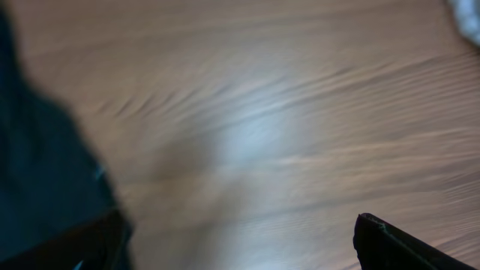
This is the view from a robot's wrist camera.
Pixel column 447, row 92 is 0.000 meters above the table.
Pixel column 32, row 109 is 0.019 meters above the table.
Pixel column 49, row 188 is 0.028 meters above the table.
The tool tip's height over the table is 0.257 meters.
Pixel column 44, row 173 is 0.028 meters above the table.
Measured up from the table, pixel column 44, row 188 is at 0.029 meters.
